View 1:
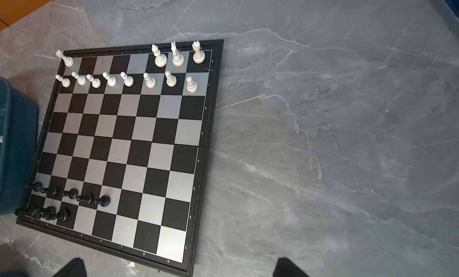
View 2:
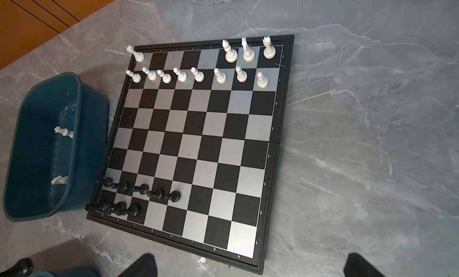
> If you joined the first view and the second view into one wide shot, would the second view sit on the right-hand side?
no
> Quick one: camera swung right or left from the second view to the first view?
right
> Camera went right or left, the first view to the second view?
left
